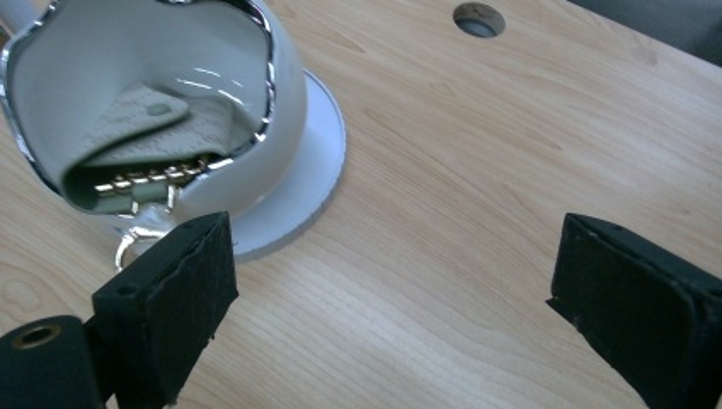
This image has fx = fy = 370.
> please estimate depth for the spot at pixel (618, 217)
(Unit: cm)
Approx. 26.2 cm.
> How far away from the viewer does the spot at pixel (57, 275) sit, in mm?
Approx. 209 mm.
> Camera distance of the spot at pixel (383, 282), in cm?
Approx. 22.4 cm.
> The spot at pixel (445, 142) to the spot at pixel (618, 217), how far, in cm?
Approx. 13.4 cm.
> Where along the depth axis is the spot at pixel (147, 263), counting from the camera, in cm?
Approx. 6.8 cm.
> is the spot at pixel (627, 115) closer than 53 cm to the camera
Yes.
